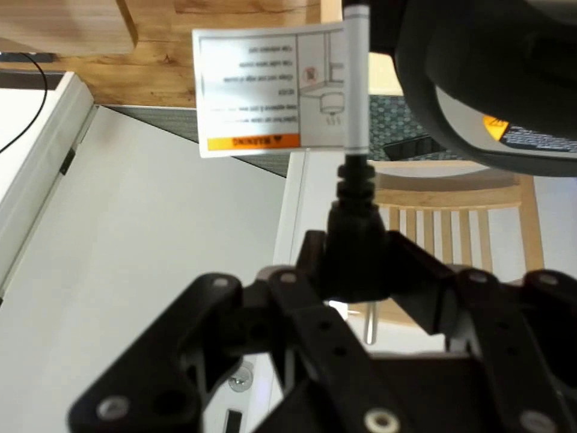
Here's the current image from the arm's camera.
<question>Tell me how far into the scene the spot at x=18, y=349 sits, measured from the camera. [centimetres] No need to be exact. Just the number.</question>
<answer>142</answer>
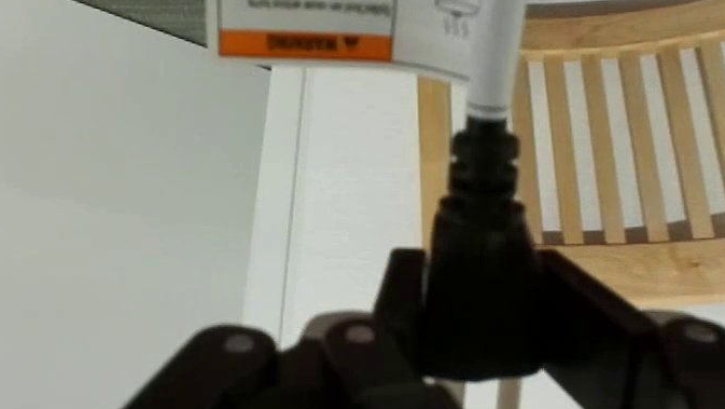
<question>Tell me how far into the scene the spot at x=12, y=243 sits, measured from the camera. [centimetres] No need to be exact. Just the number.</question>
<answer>138</answer>
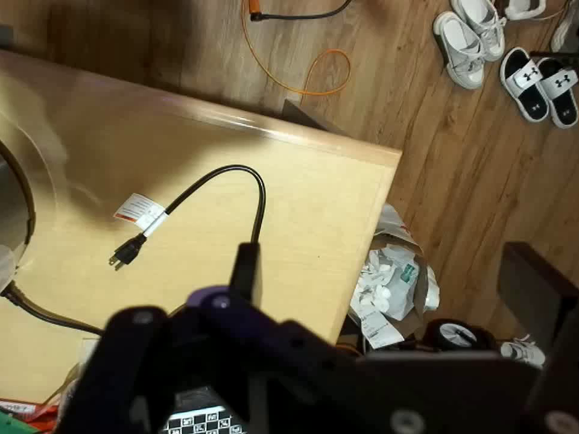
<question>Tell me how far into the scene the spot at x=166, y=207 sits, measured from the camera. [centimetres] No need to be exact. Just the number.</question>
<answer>64</answer>
